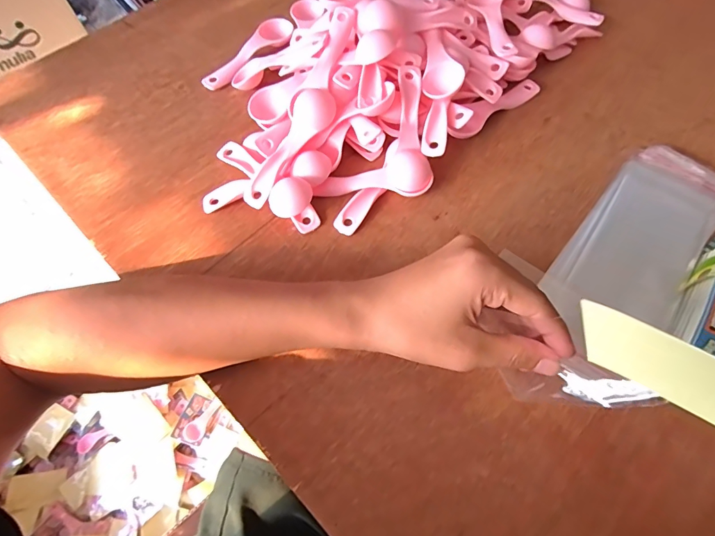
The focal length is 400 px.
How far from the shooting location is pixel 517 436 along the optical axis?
0.896 feet

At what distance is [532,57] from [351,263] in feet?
0.86

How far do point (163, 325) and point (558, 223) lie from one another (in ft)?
1.03

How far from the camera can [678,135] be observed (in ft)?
1.25

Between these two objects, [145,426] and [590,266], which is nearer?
[590,266]

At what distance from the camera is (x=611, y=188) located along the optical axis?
0.35 m

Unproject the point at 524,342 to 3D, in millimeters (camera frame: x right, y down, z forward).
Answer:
(101, 45, 241)

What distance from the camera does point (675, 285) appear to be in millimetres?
309

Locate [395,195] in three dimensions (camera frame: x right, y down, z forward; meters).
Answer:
(0.034, -0.065, 0.356)

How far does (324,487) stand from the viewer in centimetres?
26.6

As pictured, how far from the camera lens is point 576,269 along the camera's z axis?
0.32 metres

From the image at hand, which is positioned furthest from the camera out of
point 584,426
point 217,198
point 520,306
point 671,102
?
point 671,102

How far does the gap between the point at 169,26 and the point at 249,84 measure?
0.507 feet

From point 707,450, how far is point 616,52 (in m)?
0.41

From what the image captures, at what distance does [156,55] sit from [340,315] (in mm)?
389

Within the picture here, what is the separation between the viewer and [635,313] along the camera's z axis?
0.982 feet

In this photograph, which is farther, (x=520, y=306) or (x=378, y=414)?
(x=378, y=414)

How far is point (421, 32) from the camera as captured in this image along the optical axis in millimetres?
384

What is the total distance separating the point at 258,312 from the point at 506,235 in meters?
0.21

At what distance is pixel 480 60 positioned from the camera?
369mm

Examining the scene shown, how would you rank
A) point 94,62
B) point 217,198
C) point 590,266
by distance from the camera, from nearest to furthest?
point 590,266 → point 217,198 → point 94,62

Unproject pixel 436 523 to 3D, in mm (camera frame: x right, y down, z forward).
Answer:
(49, 160, 253)

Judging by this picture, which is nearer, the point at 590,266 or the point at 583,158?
the point at 590,266
